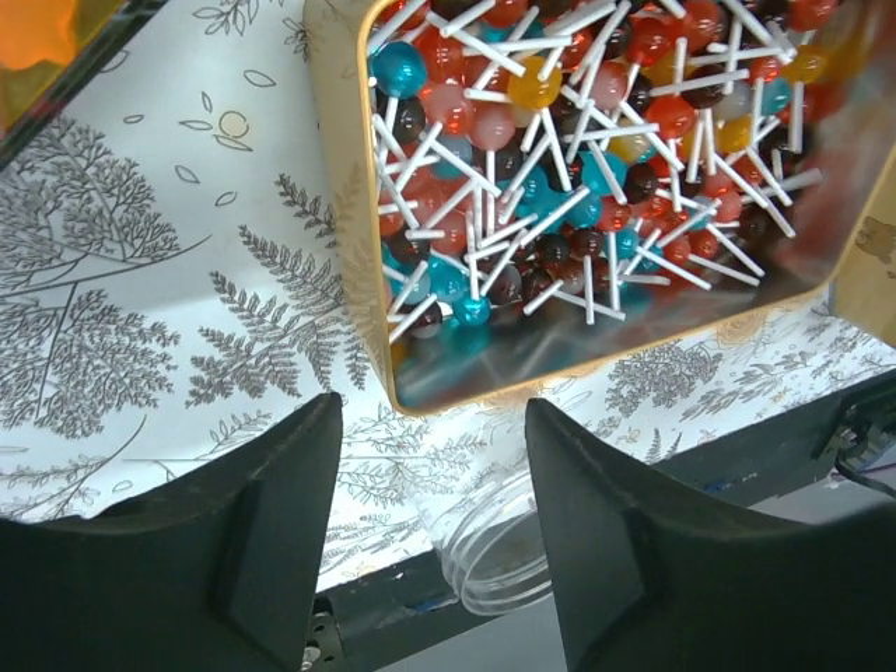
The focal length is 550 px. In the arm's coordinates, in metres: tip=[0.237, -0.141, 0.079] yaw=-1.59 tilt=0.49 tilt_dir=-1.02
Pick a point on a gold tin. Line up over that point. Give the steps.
Gold tin: at (471, 364)
Going straight down, the gripper lands at: (380, 327)
Gap right in the picture ≈ 0.026 m
Gap up in the picture ≈ -0.014 m
Picture right, in the arm's axes = (cos(yaw), sin(yaw)) = (cos(-1.59), sin(-1.59)) = (-0.019, -1.000)
Picture up, in the arm's axes = (-sin(yaw), cos(yaw)) = (1.000, -0.019)
Move = gap right · picture right + gap up · picture up = 0.026 · (-0.019, -1.000) + (-0.014) · (1.000, -0.019) = (-0.014, -0.026) m
Goal = tip + move = (0.237, -0.141) + (-0.014, -0.026) = (0.223, -0.167) m
Distance to move = √((-0.014)² + (-0.026)²) = 0.030 m
Lined up before moving (within 0.02 m)? 0.030 ≥ 0.02, so no
